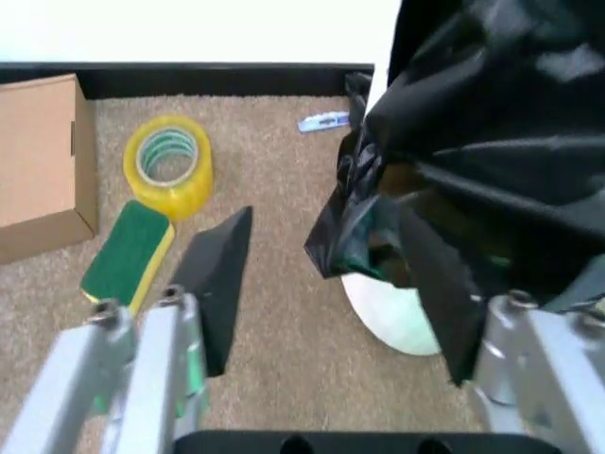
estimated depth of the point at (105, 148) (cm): 44.0
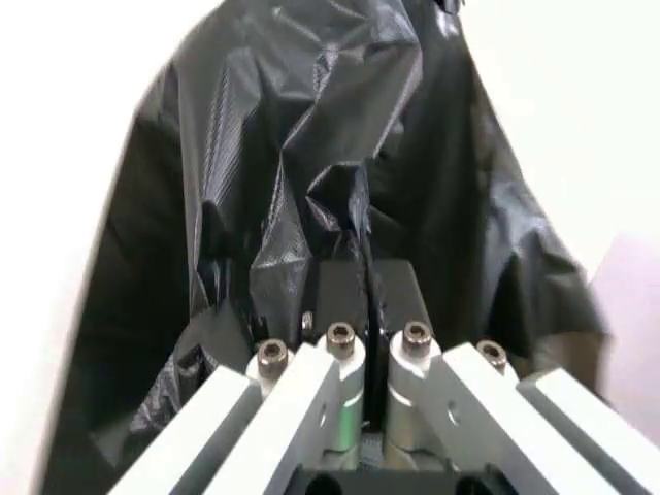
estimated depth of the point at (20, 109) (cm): 16.7
